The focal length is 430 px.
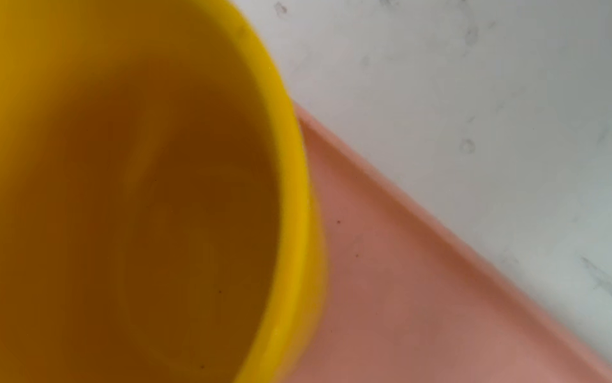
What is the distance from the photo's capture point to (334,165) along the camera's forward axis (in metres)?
0.151

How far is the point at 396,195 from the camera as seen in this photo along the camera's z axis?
0.140 metres

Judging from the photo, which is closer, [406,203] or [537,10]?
[406,203]

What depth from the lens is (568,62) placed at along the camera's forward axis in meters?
0.158

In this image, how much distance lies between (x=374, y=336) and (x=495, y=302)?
0.110ft

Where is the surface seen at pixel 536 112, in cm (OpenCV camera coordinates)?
(6.5, -2.0, 15.6)

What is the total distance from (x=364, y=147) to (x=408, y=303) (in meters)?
0.050

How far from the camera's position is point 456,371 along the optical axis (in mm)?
137

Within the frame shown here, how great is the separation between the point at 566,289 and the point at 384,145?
0.063 meters

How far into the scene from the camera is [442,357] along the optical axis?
13.8cm

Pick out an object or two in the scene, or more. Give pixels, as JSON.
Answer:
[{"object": "yellow cup", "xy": [68, 221]}]

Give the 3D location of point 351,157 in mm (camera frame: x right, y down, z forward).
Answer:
(12, -9, 143)

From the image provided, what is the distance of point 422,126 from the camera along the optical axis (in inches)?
6.21

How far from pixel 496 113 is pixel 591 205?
0.035 metres

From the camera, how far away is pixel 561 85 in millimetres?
157

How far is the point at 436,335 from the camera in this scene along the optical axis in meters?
0.140

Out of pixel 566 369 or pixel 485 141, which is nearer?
pixel 566 369
